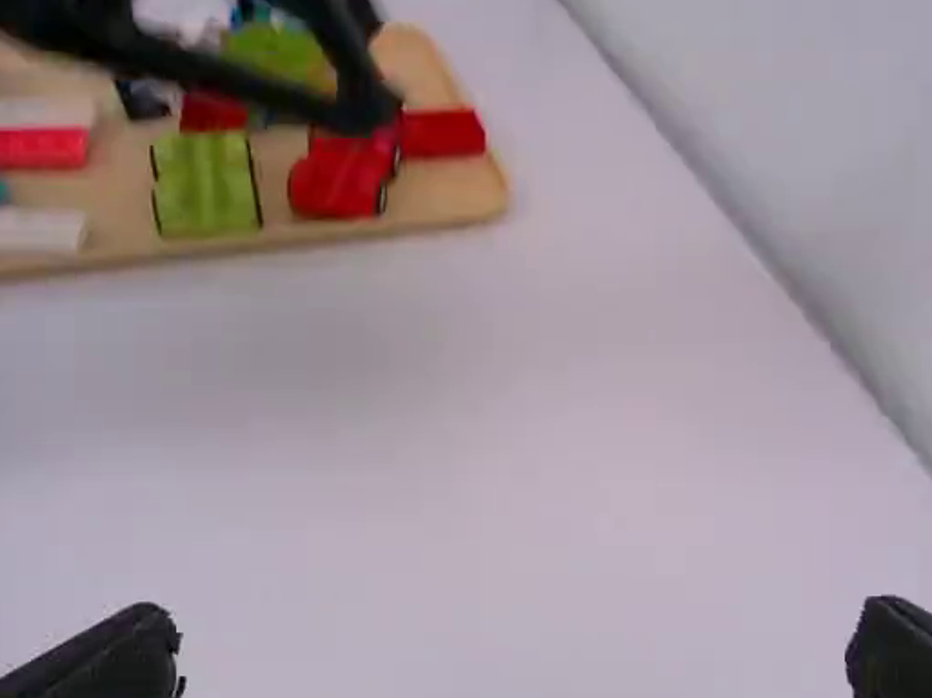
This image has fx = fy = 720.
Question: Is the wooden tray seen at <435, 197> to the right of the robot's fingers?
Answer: no

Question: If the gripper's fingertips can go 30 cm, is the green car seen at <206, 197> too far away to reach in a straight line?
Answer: yes

